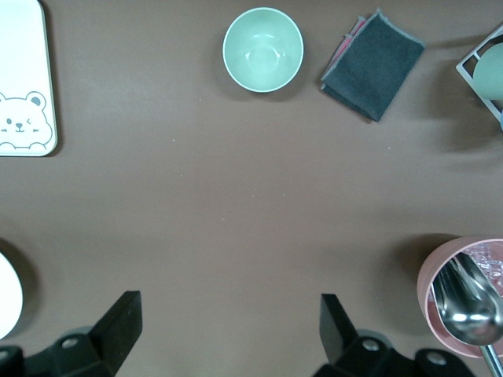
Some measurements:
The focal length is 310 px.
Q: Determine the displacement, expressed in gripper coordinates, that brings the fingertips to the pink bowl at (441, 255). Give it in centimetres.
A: right 30.9; down 7.9; forward 30.0
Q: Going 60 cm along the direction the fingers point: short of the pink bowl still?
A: no
